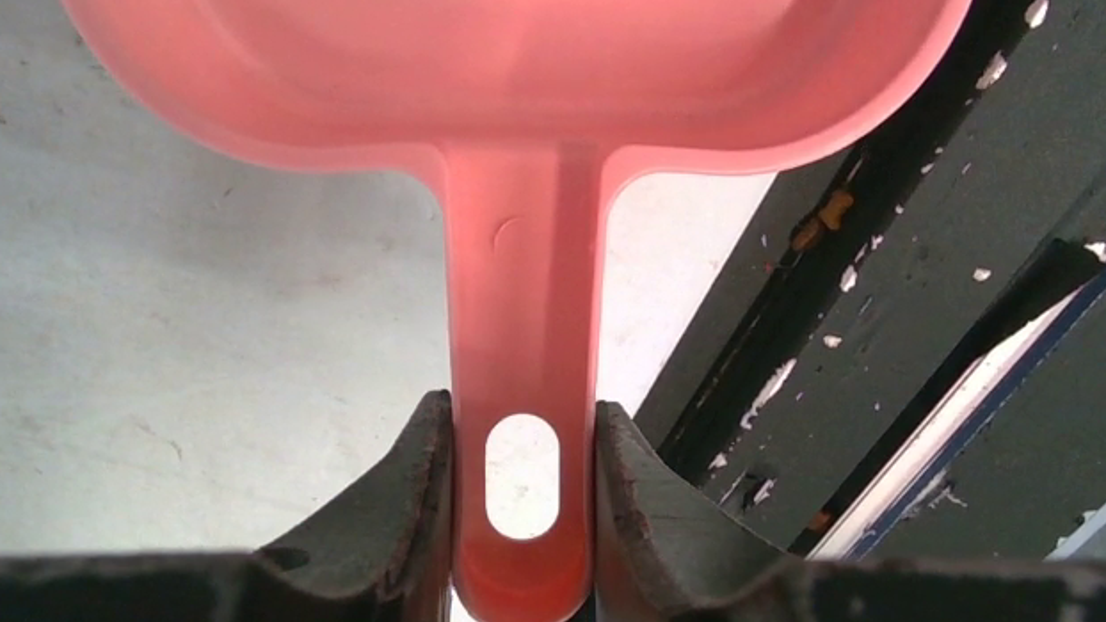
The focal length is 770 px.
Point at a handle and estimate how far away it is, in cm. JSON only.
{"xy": [523, 194], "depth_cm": 12.2}
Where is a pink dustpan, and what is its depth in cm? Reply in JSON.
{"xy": [534, 48], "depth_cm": 13.9}
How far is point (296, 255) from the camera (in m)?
0.18
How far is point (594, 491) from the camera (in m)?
0.13
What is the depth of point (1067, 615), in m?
0.03
